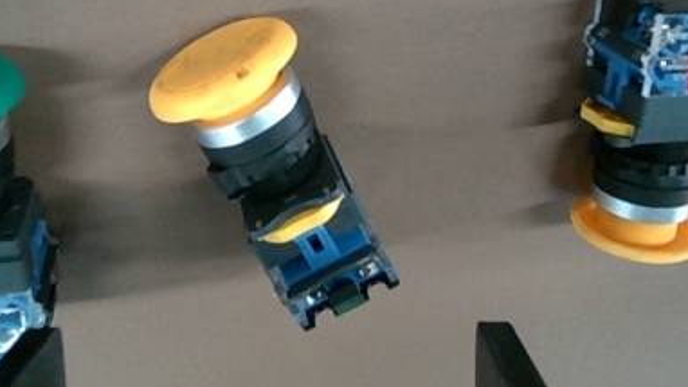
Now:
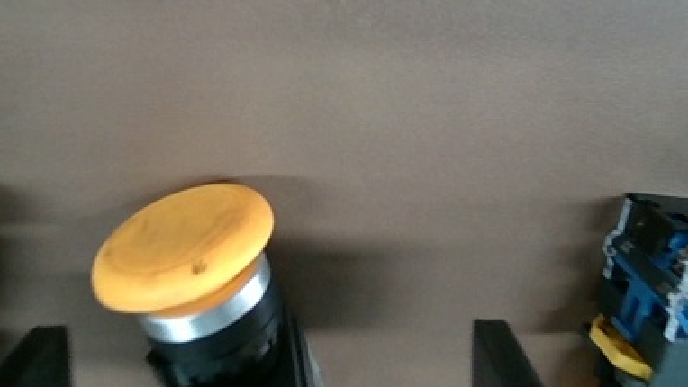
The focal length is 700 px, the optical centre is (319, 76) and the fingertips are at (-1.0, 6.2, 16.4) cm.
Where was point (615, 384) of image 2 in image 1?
[606, 148]
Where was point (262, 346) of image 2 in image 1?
[303, 144]
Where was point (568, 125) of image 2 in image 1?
out of view
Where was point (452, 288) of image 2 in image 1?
[458, 93]
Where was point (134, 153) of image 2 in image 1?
[166, 4]
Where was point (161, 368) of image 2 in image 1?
[221, 174]
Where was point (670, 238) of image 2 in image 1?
[638, 13]
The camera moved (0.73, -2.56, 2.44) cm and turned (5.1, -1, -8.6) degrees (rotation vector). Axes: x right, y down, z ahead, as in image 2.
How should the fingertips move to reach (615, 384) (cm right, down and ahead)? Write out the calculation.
In image 1: (606, 148)
Lens distortion: small
Without the rotation = (606, 148) rotated by (-5.1, 1, 8.6) degrees = (606, 257)
Parallax in y = 257 − 384 = -127 px
Pixels from centre = 257 − 76 = 181 px
Depth = (focal length × move down − pixels from centre × move ahead) / parallax = (700 × (-2.56) − 181 × 2.44) / (-127) = (-1792 − 441.64) / (-127) = -2233.64 / (-127) = 17.6 cm
Right of the camera = (x − centre x) × depth / focal length = (615 − 319) × 17.6 / 700 = 7.4 cm
Down from the camera = (y − centre y) × depth / focal length = (384 − 76) × 17.6 / 700 = 7.7 cm
From the fingertips = (right, down, depth) − fingertips = (7.4, 7.7, 17.6) − (-1.0, 6.2, 16.4) = (8.4, 1.5, 1.2) cm
Between the fingers? no
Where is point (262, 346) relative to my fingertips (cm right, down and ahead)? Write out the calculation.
In image 1: (303, 144)
Lens distortion: small
Without the rotation = (303, 144) rotated by (-5.1, 1, 8.6) degrees = (300, 205)
Parallax in y = 205 − 346 = -141 px
Pixels from centre = 205 − 76 = 129 px
Depth = (focal length × move down − pixels from centre × move ahead) / parallax = (700 × (-2.56) − 129 × 2.44) / (-141) = (-1792 − 314.76) / (-141) = -2106.76 / (-141) = 14.9 cm
Right of the camera = (x − centre x) × depth / focal length = (262 − 319) × 14.9 / 700 = -1.2 cm
Down from the camera = (y − centre y) × depth / focal length = (346 − 76) × 14.9 / 700 = 5.7 cm
From the fingertips = (right, down, depth) − fingertips = (-1.2, 5.7, 14.9) − (-1.0, 6.2, 16.4) = (-0.2, -0.5, -1.5) cm
Between the fingers? yes
